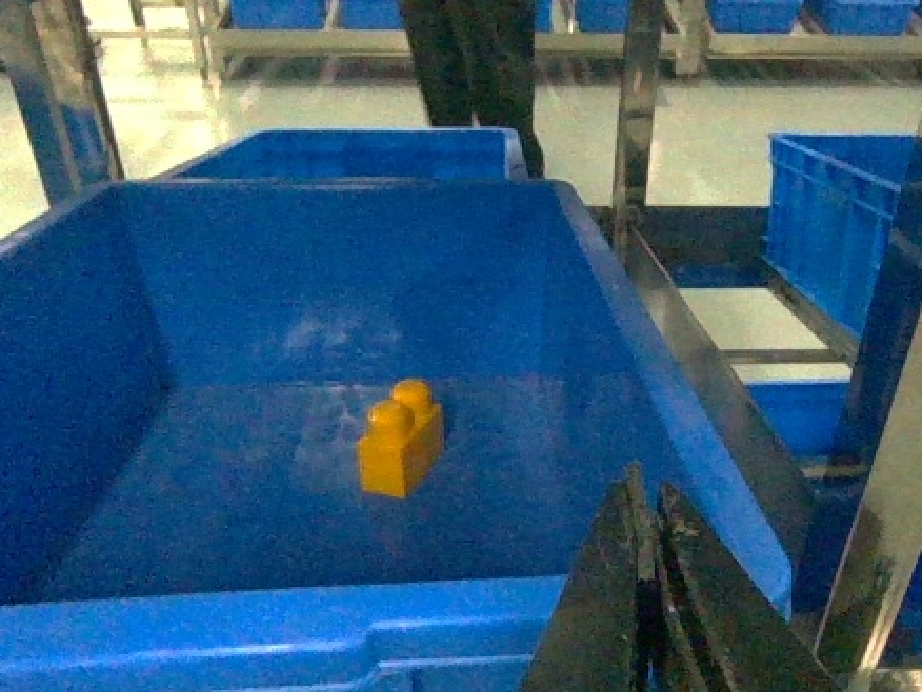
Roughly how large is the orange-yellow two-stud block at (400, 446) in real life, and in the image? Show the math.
True size: about 7.6 cm
Edge pixels: (384, 493), (424, 382)
Size in the image = sqrt((424 - 384)^2 + (493 - 382)^2) = 118 px
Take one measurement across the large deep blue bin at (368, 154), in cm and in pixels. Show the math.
True size: about 34.4 cm
Edge pixels: (207, 154), (520, 154)
Size in the image = 520 - 207 = 313 px
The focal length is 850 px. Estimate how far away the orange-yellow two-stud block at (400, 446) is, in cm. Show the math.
Distance = focal length * true size / size in the image = 850 * 7.6 / 118 = 54.7 cm
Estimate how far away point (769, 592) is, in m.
0.229
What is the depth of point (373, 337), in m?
0.681
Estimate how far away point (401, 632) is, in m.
0.209
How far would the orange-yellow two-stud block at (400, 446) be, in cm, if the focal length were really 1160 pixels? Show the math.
Distance = focal length * true size / size in the image = 1160 * 7.6 / 118 = 74.7 cm
